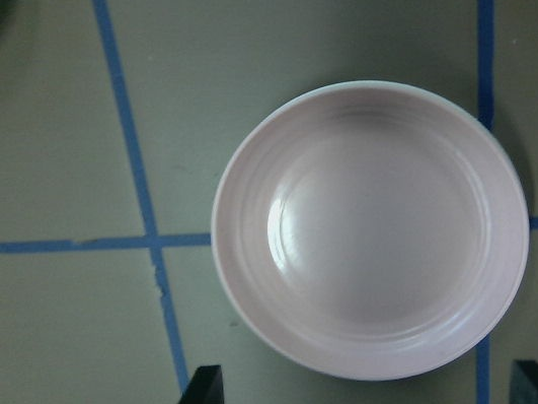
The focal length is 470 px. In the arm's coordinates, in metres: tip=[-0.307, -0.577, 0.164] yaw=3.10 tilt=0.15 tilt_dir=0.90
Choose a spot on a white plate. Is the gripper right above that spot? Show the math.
White plate: at (370, 223)
Going straight down, the gripper lands at: (367, 229)
Gap right in the image ≈ 0.002 m
Gap up in the image ≈ 0.004 m
Image right, in the arm's axes = (cos(yaw), sin(yaw)) = (cos(3.10), sin(3.10)) = (-0.999, 0.042)
Image up, in the arm's axes = (-sin(yaw), cos(yaw)) = (-0.042, -0.999)
Move = gap right * image right + gap up * image up = 0.002 * (-0.999, 0.042) + 0.004 * (-0.042, -0.999) = (-0.002, -0.004) m
Goal = tip + move = (-0.307, -0.577) + (-0.002, -0.004) = (-0.309, -0.581) m
Length of the move = sqrt((-0.002)^2 + (-0.004)^2) = 0.004 m
Lined up (within 0.02 m)? 0.004 < 0.02, so yes
